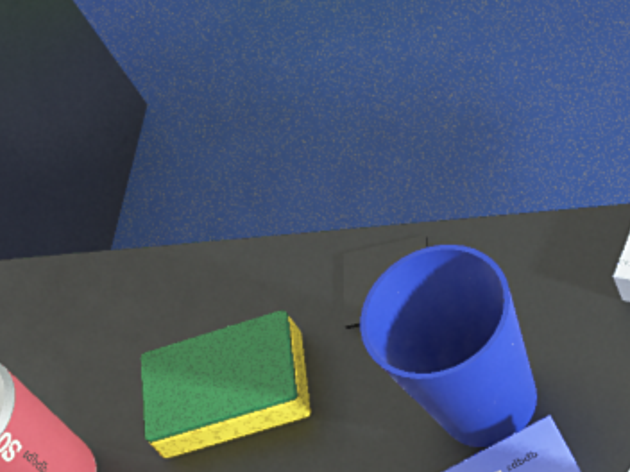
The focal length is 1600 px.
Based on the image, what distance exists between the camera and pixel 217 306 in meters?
1.048

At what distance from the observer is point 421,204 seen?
6.454 feet

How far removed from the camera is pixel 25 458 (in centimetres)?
93.6

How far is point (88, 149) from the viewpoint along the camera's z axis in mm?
2079

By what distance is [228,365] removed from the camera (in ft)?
3.221

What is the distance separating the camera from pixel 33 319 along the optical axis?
1.102 m

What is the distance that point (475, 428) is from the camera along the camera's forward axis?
2.922ft

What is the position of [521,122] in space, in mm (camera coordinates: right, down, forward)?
(256, -141, 1982)

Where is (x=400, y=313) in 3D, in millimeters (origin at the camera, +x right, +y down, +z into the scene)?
(48, 44, 895)

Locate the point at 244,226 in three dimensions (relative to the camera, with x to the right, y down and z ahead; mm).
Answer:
(-90, -13, 2053)

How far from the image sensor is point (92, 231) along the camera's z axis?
2069 millimetres

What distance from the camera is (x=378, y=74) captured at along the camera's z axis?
2.117m
